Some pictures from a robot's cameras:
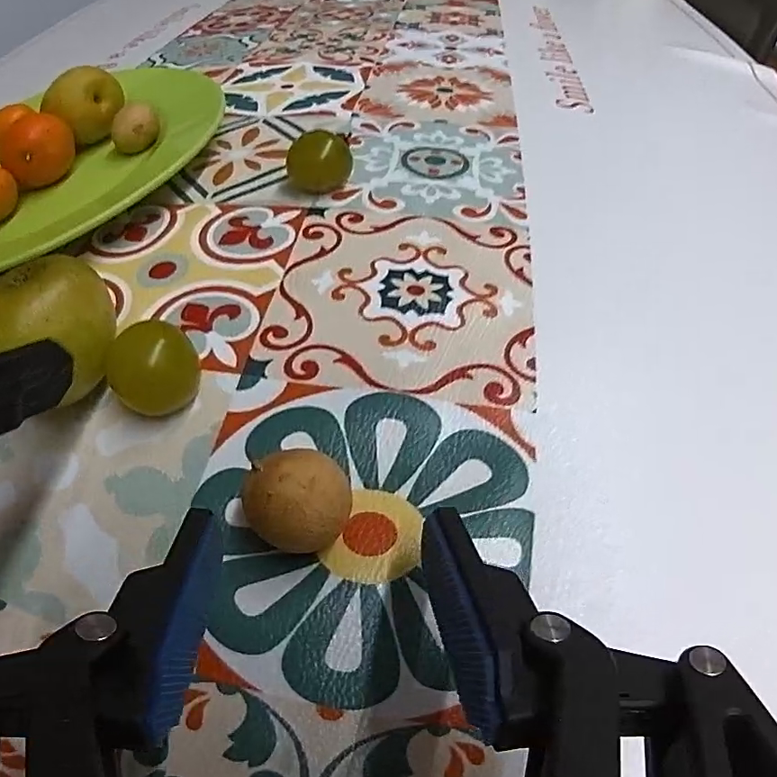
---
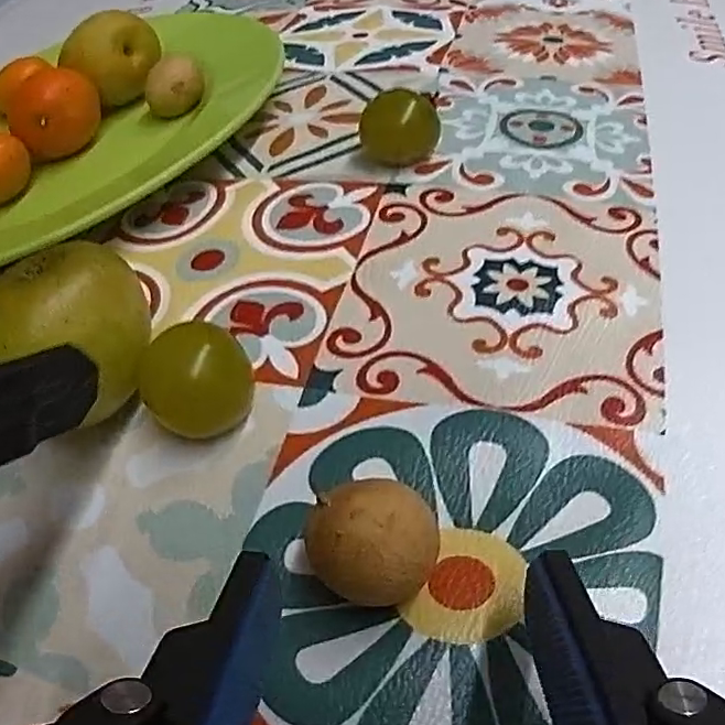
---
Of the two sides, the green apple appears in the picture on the left.
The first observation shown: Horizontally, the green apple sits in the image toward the left.
